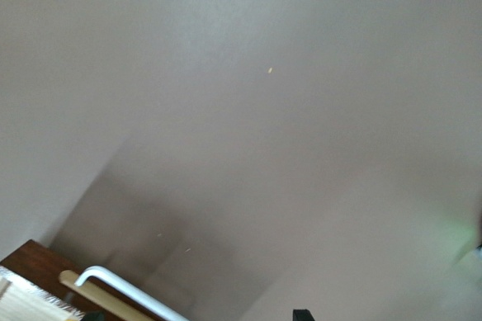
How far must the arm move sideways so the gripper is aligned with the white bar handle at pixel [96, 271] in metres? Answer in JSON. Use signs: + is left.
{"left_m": 0.138}
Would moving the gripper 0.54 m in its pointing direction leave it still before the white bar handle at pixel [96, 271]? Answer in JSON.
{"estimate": false}
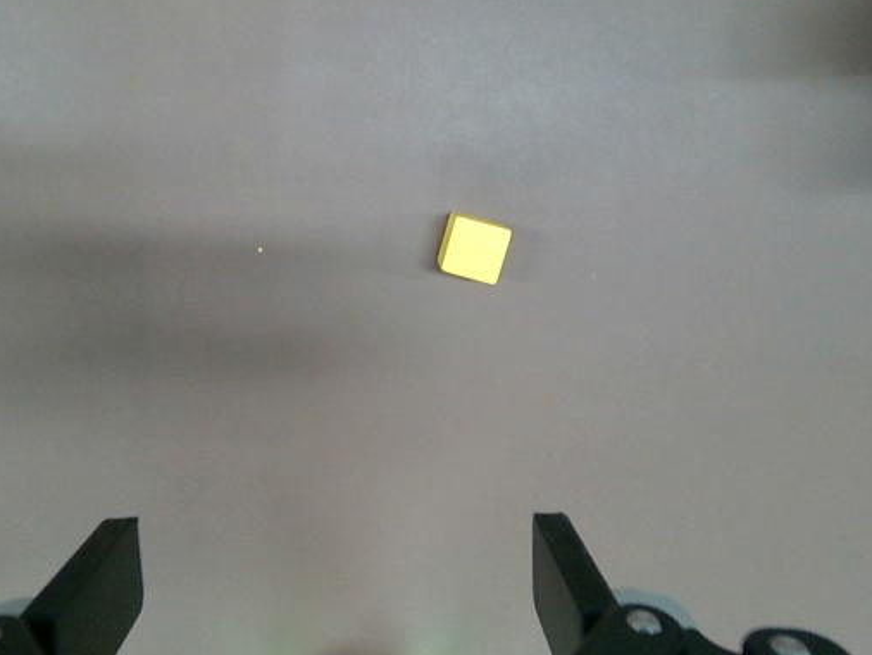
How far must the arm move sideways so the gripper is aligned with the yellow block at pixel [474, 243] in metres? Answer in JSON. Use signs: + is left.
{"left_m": -0.095}
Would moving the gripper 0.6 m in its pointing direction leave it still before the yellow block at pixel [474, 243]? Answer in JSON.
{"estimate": false}
